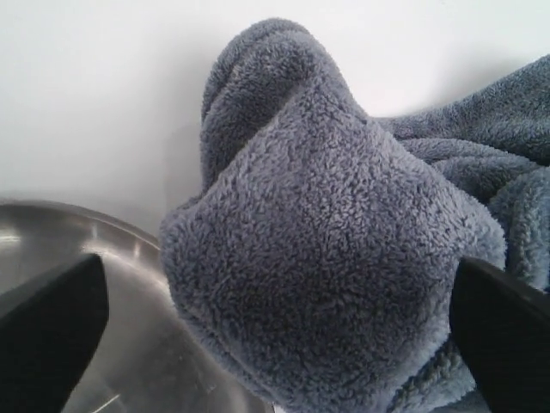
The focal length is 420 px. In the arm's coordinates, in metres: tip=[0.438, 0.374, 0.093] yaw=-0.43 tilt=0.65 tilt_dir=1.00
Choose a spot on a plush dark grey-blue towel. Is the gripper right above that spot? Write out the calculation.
Plush dark grey-blue towel: pixel (326, 233)
Going straight down, the gripper lands at: (273, 308)
Offset right in the image ≈ 0.016 m
Offset up in the image ≈ 0.024 m
Image right, in the arm's axes = (cos(yaw), sin(yaw)) = (cos(-0.43), sin(-0.43)) = (0.909, -0.417)
Image up, in the arm's axes = (-sin(yaw), cos(yaw)) = (0.417, 0.909)
Move = offset right × image right + offset up × image up = 0.016 × (0.909, -0.417) + 0.024 × (0.417, 0.909) = (0.025, 0.015) m
New position = tip + move = (0.438, 0.374) + (0.025, 0.015) = (0.463, 0.389) m
Distance to move = √(0.025² + 0.015²) = 0.029 m
Lined up (within 0.02 m)? 0.029 ≥ 0.02, so no
